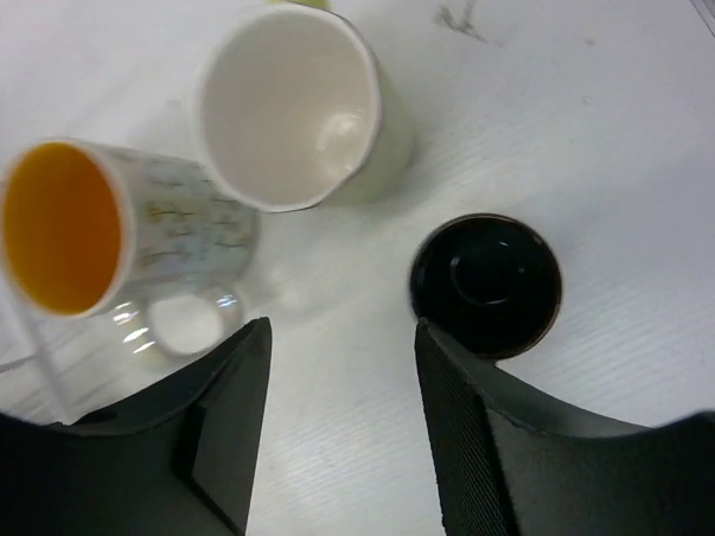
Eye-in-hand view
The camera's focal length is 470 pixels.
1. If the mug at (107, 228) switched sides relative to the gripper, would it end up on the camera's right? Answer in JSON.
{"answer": "yes"}
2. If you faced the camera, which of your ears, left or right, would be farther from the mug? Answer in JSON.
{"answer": "left"}
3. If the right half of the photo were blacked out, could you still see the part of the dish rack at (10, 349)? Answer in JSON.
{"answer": "yes"}
